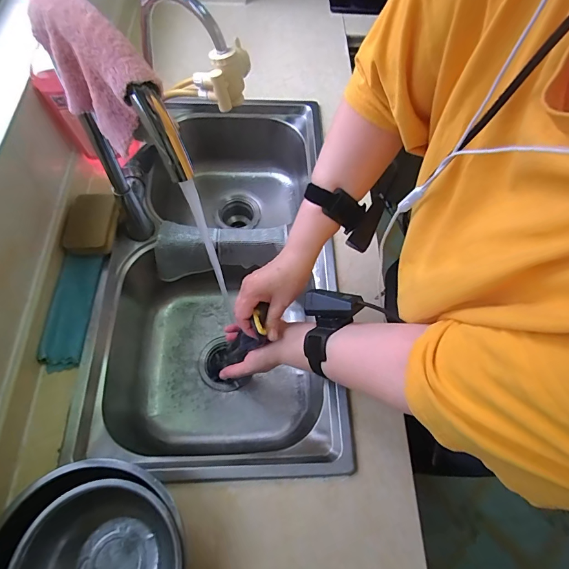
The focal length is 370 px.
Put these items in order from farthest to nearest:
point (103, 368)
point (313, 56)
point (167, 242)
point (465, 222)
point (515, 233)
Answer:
1. point (313, 56)
2. point (167, 242)
3. point (103, 368)
4. point (465, 222)
5. point (515, 233)

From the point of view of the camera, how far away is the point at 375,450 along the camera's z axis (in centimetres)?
52.1

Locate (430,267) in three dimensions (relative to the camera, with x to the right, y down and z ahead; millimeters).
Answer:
(150, -17, 380)

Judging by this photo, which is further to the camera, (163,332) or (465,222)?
(163,332)

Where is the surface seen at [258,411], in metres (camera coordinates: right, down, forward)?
(-0.050, 0.245, 0.707)

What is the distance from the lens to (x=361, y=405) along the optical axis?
0.539m

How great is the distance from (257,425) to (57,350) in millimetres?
355

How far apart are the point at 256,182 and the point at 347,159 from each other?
51.0 centimetres

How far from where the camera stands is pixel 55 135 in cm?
65.3

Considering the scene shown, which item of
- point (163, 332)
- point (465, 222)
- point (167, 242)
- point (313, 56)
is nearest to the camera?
point (465, 222)

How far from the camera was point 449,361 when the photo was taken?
28.5 cm

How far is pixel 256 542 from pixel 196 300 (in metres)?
0.460

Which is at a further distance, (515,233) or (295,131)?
(295,131)

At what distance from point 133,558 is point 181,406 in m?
0.285

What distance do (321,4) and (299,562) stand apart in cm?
123.8

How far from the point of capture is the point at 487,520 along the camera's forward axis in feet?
3.490

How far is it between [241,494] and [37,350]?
14.07 inches

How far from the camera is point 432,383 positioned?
0.972 feet

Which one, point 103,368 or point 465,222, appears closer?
point 465,222

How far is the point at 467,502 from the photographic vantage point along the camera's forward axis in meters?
1.134

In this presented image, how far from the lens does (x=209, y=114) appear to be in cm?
82.9

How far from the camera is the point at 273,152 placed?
2.948ft

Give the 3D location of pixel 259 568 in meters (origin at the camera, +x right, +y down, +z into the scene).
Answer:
(-0.032, 0.362, 0.464)
